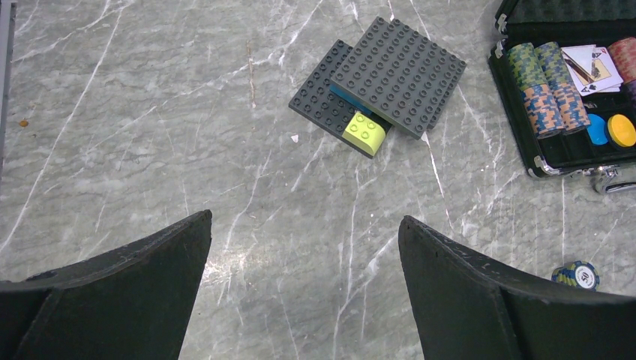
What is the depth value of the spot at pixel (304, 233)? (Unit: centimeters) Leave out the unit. 38.1
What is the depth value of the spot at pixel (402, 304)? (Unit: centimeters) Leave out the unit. 37.6
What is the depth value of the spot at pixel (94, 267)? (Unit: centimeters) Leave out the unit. 8.3
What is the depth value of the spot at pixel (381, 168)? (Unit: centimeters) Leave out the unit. 41.9
